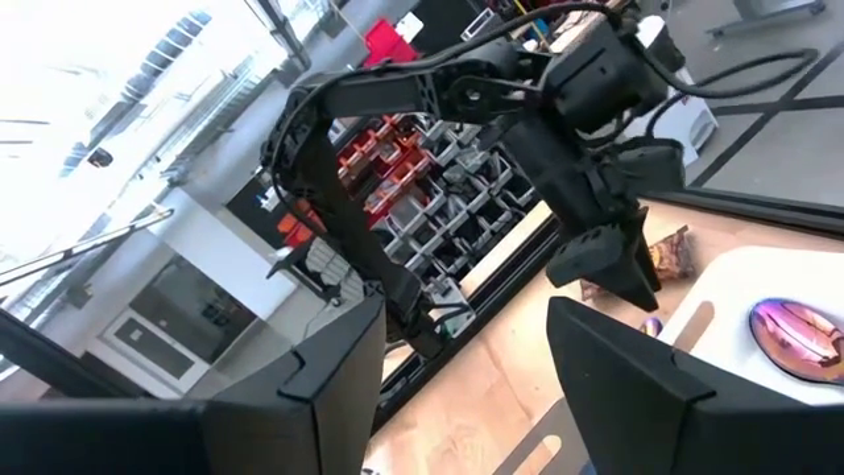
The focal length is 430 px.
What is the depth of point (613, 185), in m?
0.346
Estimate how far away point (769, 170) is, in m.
1.639
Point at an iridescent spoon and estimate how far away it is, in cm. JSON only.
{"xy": [798, 335], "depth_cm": 29.3}
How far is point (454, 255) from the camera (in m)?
2.371
